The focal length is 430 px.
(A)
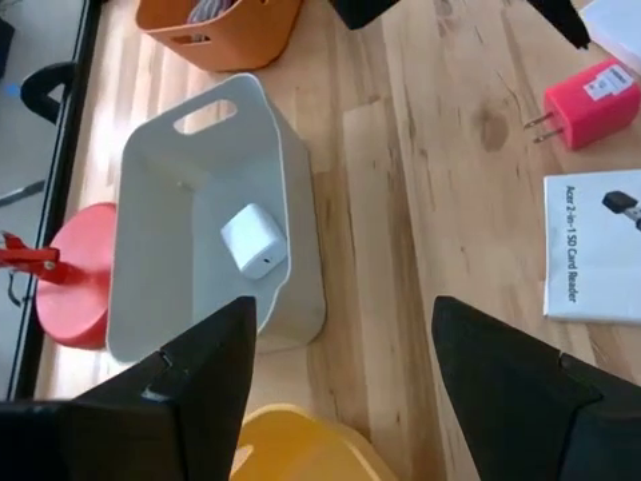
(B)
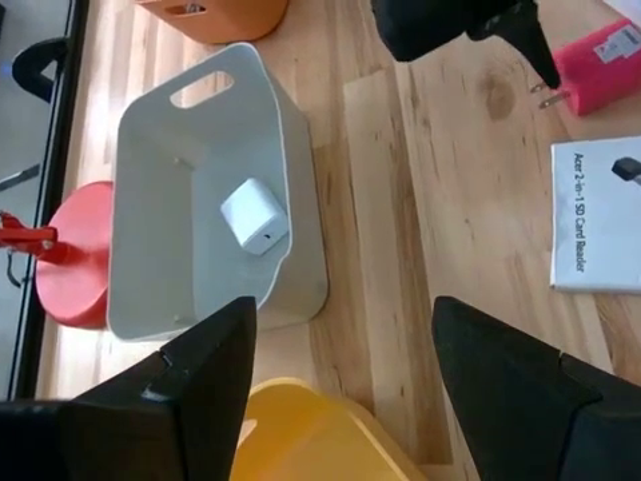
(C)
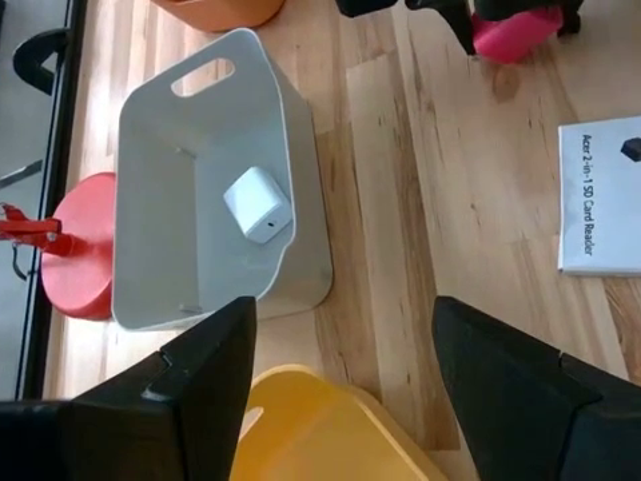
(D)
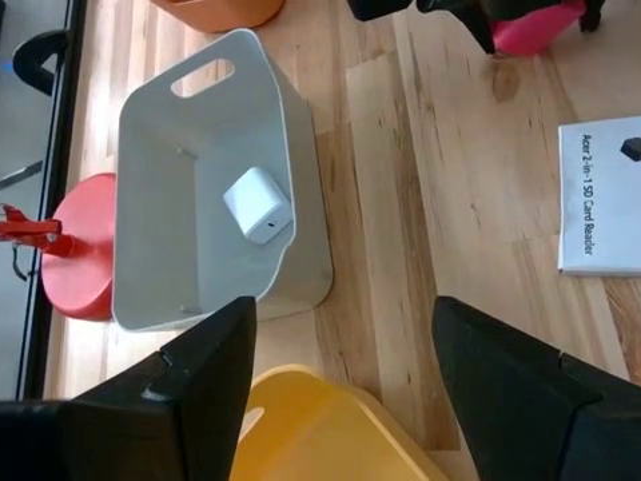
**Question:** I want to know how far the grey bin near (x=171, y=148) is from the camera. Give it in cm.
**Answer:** 38.7 cm

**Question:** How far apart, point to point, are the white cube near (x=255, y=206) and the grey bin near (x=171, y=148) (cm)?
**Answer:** 11.8 cm

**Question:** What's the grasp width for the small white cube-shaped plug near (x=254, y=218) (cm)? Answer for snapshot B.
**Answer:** 4.2 cm

